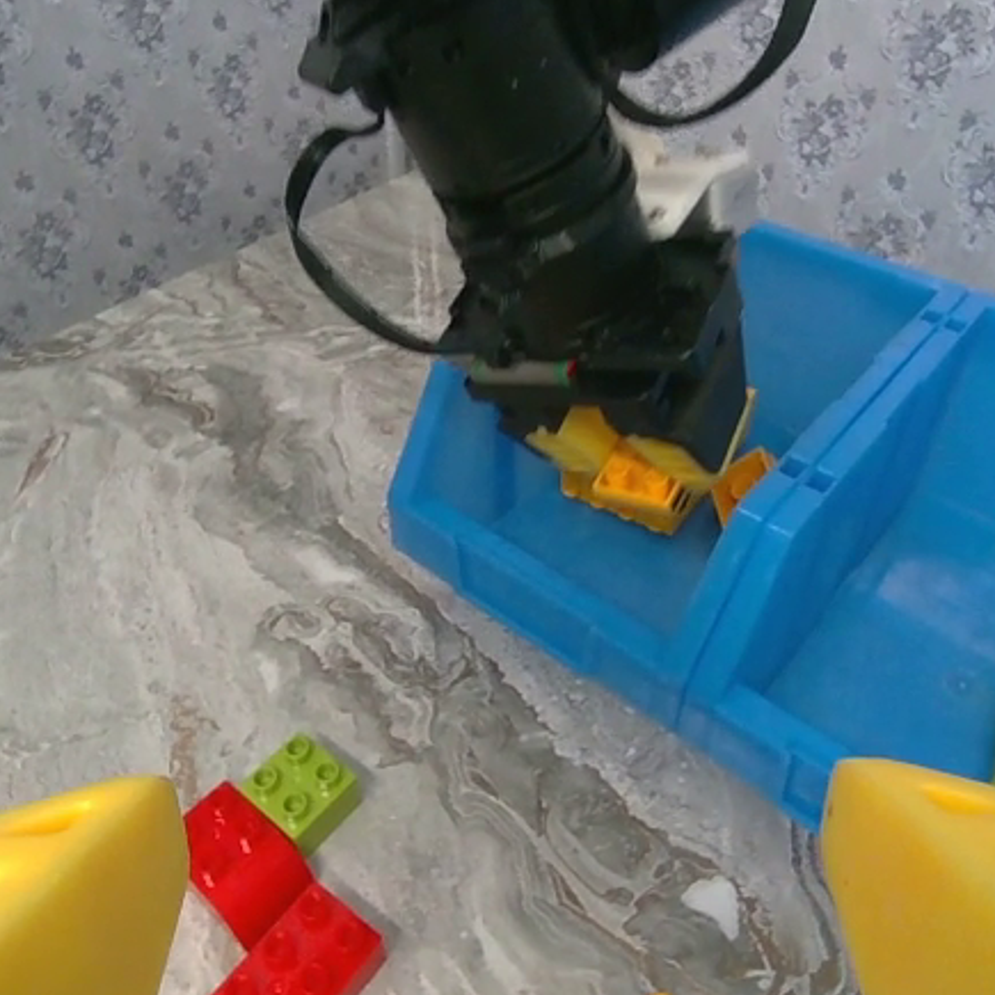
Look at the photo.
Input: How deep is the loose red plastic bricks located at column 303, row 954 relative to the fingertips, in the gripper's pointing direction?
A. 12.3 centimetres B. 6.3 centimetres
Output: A.
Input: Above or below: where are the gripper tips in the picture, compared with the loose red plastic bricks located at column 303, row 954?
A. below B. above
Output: B.
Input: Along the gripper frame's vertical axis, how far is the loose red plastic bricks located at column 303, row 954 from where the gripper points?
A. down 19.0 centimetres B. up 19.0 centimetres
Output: A.
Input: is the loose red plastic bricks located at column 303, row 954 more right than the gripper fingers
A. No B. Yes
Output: A.
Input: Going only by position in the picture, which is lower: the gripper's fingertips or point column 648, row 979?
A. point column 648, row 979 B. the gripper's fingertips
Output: A.
